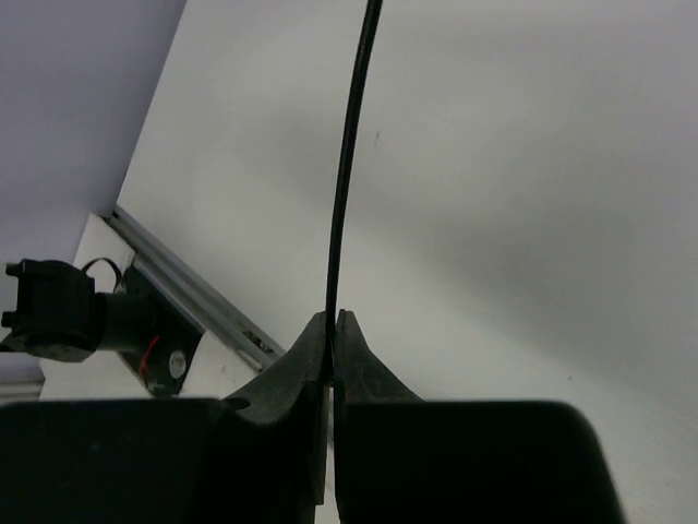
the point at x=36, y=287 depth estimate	38.2 centimetres
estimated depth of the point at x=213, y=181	47.0 centimetres
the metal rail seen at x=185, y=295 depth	46.4 centimetres
